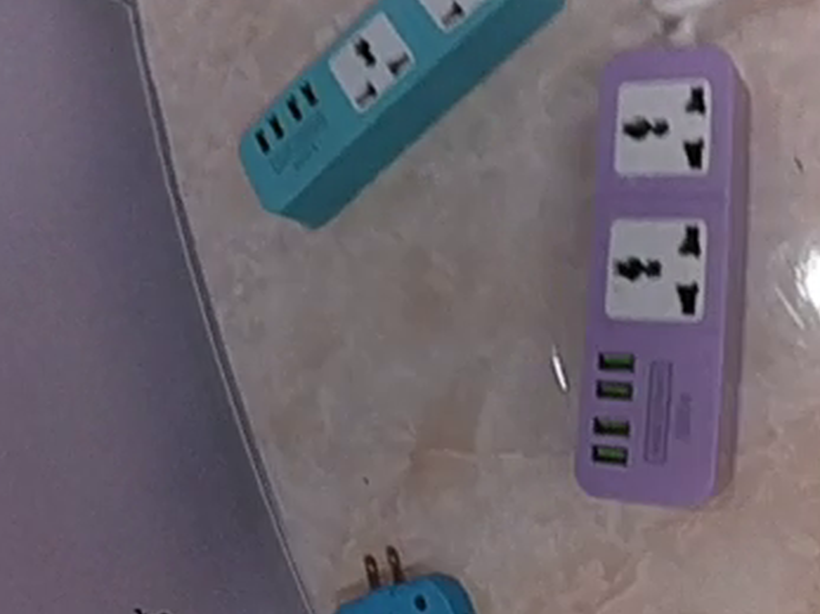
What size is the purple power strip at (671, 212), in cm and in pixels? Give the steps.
Physical size ≈ 15.5 cm
Opposite edges: (652, 502), (682, 50)
Apparent size = √((682 - 652)² + (502 - 50)²) = 453 px
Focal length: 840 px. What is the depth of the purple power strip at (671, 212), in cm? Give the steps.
Depth = focal length · physical size / apparent size = 840 · 15.5 / 453 = 28.7 cm
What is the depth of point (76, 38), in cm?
47.6
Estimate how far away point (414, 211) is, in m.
0.358
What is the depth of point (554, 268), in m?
0.326
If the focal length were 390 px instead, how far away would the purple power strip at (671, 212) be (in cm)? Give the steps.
Depth = focal length · physical size / apparent size = 390 · 15.5 / 453 = 13.3 cm
